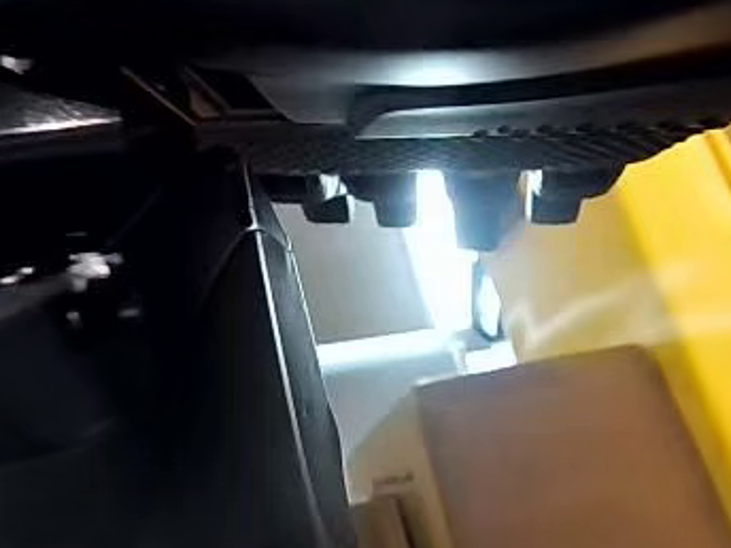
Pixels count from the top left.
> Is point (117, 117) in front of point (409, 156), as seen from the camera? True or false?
true
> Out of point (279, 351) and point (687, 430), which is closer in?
point (279, 351)
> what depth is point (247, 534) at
60 mm
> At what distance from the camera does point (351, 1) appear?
48 mm
